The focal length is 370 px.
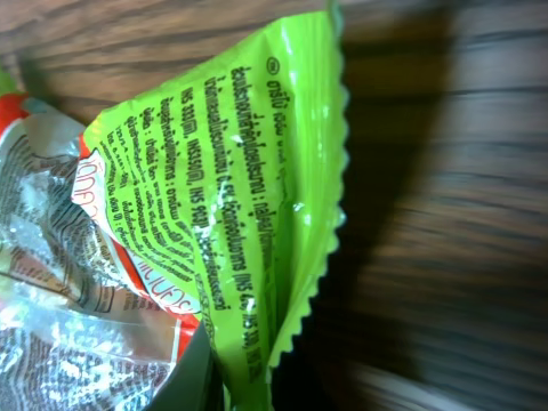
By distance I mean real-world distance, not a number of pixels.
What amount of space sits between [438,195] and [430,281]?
0.02m

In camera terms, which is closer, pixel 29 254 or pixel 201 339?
pixel 201 339

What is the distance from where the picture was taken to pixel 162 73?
8.9 centimetres

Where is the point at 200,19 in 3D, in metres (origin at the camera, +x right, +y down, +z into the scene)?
(-0.016, -0.040, 0.078)

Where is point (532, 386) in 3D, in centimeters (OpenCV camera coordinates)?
(4.7, 3.3, 7.1)

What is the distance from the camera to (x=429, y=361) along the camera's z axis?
0.08 meters

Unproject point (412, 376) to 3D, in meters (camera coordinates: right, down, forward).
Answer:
(0.030, 0.038, 0.084)

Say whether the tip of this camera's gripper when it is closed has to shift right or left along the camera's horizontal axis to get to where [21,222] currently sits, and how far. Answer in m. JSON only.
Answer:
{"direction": "left", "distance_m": 0.076}

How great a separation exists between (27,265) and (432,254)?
0.399 ft

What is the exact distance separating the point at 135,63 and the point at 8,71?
0.07 metres

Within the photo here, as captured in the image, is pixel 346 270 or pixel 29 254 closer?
pixel 346 270

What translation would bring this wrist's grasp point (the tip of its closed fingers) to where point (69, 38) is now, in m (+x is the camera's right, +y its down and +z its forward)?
(-0.052, -0.084, 0.009)

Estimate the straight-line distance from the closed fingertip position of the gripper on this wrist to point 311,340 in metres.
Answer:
0.02

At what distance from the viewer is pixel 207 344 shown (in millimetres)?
76

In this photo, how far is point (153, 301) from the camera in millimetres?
104

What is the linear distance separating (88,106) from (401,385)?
115mm

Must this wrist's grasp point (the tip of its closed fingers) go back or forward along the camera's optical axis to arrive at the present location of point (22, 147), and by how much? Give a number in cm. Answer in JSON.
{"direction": "forward", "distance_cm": 2.0}

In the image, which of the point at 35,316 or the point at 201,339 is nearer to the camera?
the point at 201,339

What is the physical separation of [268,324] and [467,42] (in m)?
0.06

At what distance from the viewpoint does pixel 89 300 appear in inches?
4.38

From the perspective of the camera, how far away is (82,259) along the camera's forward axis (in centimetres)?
11.0

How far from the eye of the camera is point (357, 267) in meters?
0.08

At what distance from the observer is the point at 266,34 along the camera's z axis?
64mm

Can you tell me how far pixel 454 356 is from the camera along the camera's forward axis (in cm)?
7.7

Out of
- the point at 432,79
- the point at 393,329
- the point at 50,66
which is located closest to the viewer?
the point at 432,79

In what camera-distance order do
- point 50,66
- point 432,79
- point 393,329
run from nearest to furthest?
point 432,79
point 393,329
point 50,66
